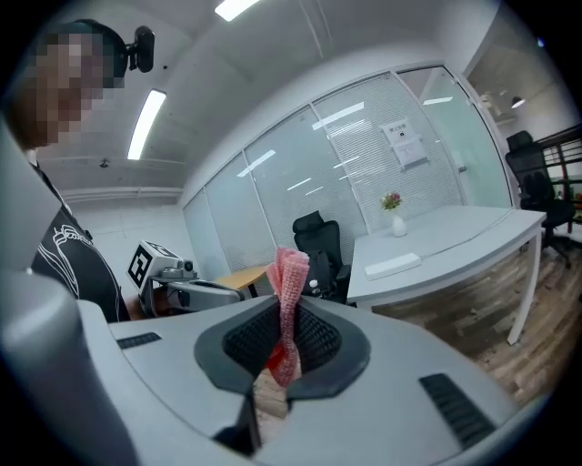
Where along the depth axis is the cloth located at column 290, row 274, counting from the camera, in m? 0.097 metres.
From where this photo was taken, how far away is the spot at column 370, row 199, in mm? 1255 millimetres.
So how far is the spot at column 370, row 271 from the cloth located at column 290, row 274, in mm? 564 millimetres.
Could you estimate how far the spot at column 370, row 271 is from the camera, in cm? 51.9 centimetres.
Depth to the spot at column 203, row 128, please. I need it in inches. 85.0 inches.
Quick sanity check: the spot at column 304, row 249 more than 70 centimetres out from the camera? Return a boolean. True
